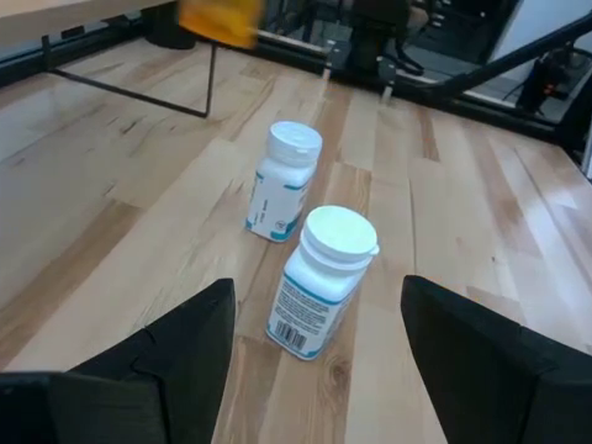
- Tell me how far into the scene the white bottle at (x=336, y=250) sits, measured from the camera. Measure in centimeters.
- 19.7 centimeters
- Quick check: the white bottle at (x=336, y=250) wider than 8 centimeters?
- no
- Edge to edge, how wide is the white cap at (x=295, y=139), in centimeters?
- 3.8 centimeters
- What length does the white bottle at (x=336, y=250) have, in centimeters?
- 9.1 centimeters
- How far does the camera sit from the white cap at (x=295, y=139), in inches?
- 11.0 inches
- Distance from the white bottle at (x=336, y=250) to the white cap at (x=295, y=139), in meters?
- 0.112 meters
